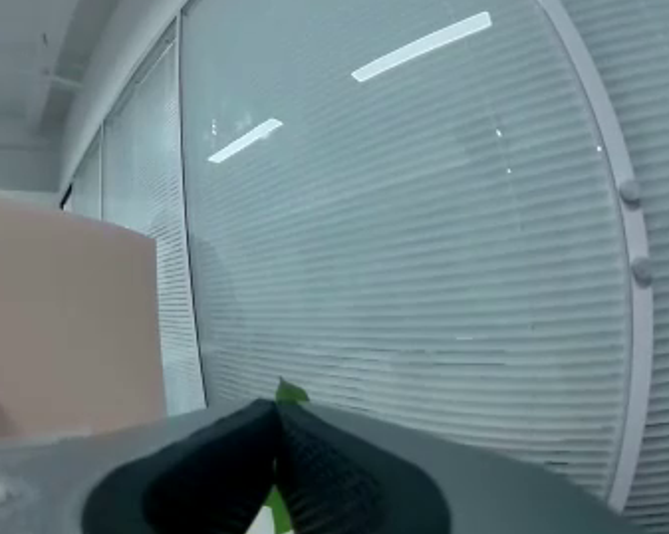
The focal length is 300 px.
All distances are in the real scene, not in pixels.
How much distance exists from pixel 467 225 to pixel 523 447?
385 millimetres

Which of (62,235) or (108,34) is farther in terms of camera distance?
(108,34)

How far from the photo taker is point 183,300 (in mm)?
971

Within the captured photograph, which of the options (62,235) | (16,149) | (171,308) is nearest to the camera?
(62,235)

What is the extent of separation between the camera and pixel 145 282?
0.957 ft

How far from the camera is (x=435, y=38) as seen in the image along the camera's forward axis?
1.574 feet

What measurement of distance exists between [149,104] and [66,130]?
8.879ft

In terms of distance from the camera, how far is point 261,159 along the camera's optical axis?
2.408 ft

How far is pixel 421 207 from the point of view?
52.8 cm

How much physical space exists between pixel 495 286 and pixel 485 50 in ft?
1.314

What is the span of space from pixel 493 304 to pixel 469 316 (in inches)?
1.71

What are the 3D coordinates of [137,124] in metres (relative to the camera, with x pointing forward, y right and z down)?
(1.210, -0.969, -0.730)

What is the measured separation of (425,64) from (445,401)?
613 mm

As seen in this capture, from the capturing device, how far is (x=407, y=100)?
0.523 meters

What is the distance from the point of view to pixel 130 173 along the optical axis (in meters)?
1.259

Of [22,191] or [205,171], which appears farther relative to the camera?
[22,191]

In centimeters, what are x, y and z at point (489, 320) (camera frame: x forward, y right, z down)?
(47.6, 25.3, 8.7)

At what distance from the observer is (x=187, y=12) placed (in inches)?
37.24

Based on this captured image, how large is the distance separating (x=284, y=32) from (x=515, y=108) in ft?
1.995

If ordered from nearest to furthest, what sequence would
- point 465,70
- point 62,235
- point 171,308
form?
point 62,235
point 465,70
point 171,308

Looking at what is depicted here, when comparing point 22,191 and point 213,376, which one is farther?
point 22,191

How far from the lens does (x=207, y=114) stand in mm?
861

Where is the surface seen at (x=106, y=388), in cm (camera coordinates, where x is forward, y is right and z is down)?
(21.9, -20.7, 11.7)
